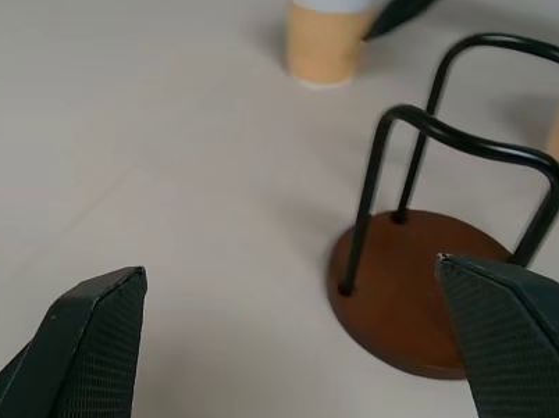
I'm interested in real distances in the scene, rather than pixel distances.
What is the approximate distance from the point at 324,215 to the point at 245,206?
0.152 feet

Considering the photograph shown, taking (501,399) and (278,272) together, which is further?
(278,272)

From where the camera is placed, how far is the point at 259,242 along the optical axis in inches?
11.99

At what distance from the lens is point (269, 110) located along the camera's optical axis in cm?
39.5

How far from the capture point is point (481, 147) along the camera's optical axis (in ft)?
0.577

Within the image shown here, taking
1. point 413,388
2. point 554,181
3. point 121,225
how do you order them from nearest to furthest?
1. point 554,181
2. point 413,388
3. point 121,225

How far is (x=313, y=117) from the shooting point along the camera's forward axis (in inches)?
15.43

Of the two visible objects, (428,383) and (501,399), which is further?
(428,383)

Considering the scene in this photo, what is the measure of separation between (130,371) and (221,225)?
0.221 meters

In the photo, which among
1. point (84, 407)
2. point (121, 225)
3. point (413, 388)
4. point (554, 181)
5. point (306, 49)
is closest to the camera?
point (84, 407)

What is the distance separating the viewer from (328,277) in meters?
0.284

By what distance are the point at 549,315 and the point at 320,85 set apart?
14.22 inches

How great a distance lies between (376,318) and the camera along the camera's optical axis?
10.45 inches

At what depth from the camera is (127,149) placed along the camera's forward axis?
0.353 metres

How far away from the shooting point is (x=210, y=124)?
378 mm

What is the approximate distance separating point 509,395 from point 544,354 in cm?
1.2

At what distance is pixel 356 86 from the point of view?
1.382ft

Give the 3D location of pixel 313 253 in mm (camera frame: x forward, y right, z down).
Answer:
(301, 18, 24)

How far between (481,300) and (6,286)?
25.3 centimetres

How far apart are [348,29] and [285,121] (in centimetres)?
8.1

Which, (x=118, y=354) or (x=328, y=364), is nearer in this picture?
(x=118, y=354)

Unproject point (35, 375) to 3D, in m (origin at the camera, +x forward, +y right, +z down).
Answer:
(0.064, -0.030, 0.020)

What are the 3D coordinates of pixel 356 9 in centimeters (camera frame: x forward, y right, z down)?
(38.7, 5.3, -13.9)
